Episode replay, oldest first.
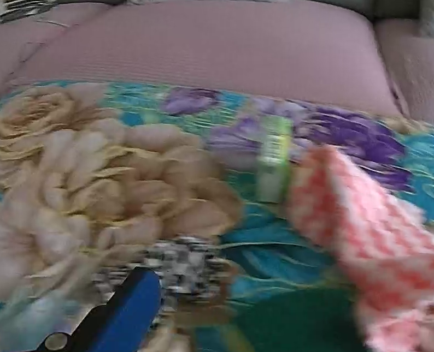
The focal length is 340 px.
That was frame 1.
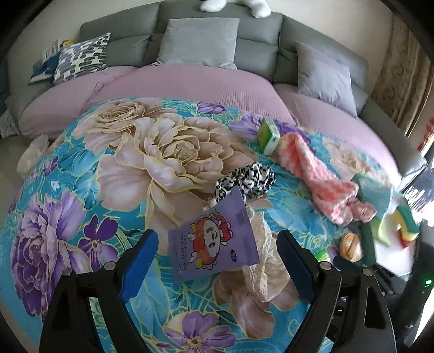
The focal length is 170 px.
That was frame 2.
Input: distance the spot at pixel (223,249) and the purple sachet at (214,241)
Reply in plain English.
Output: Measured in 3D, the distance from the spot at pixel (223,249) to the purple sachet at (214,241) is 11 mm.
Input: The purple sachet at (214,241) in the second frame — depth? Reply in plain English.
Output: The camera is separated from the purple sachet at (214,241) in the second frame by 131 mm.
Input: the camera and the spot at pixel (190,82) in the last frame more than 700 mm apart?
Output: no
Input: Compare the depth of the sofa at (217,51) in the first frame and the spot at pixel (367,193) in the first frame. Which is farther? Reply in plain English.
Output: Out of the sofa at (217,51) in the first frame and the spot at pixel (367,193) in the first frame, the one further from the camera is the sofa at (217,51) in the first frame.
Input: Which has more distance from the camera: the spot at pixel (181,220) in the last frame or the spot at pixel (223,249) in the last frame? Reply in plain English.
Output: Looking at the spot at pixel (223,249) in the last frame and the spot at pixel (181,220) in the last frame, the one further back is the spot at pixel (181,220) in the last frame.
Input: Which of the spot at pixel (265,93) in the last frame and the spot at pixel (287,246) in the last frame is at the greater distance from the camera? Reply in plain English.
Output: Of the two, the spot at pixel (265,93) in the last frame and the spot at pixel (287,246) in the last frame, the farther is the spot at pixel (265,93) in the last frame.
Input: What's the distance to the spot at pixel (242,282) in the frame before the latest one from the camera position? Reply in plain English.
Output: Looking through the camera, the spot at pixel (242,282) in the frame before the latest one is about 229 mm away.
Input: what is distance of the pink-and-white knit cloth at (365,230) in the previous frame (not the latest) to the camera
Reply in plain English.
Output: The pink-and-white knit cloth at (365,230) in the previous frame (not the latest) appears at a camera distance of 214 mm.
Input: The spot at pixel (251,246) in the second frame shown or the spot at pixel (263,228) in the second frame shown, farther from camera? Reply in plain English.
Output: Between the spot at pixel (263,228) in the second frame shown and the spot at pixel (251,246) in the second frame shown, the one that lies farther from the camera is the spot at pixel (263,228) in the second frame shown.
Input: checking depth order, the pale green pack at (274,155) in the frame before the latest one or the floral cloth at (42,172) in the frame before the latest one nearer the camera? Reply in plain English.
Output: Of the floral cloth at (42,172) in the frame before the latest one and the pale green pack at (274,155) in the frame before the latest one, the one nearer the lens is the pale green pack.
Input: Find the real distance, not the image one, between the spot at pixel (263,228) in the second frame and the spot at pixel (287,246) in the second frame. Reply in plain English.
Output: Going straight from the spot at pixel (263,228) in the second frame to the spot at pixel (287,246) in the second frame covers 67 mm.
